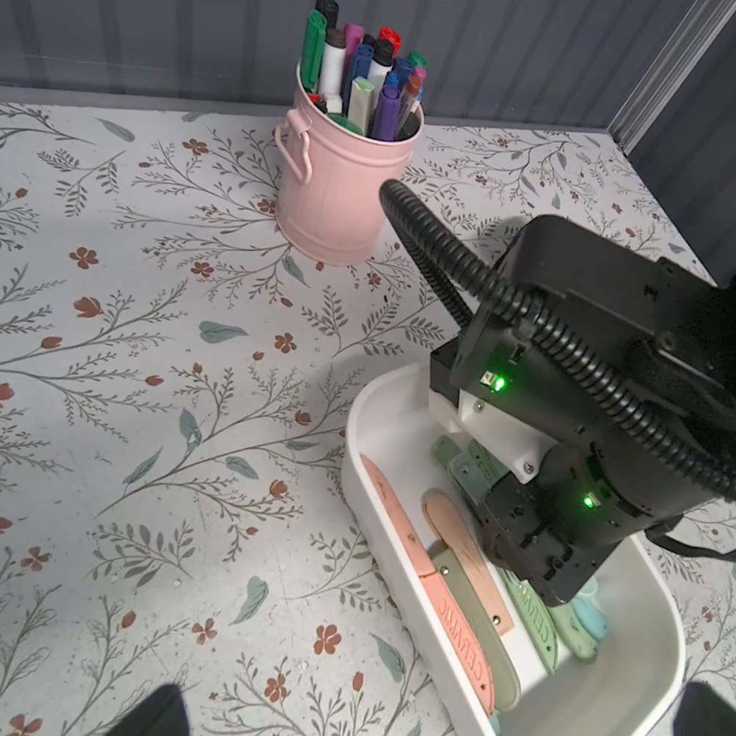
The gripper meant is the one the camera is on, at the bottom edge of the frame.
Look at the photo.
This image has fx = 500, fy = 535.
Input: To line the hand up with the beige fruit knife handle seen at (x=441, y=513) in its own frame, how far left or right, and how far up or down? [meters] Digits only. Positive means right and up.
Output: (+0.009, -0.126)
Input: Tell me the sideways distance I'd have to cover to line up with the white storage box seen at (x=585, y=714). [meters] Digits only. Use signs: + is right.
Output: +0.098
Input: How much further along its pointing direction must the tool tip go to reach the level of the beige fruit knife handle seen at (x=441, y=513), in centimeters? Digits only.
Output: 23.0
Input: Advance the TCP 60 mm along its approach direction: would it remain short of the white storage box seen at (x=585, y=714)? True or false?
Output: true
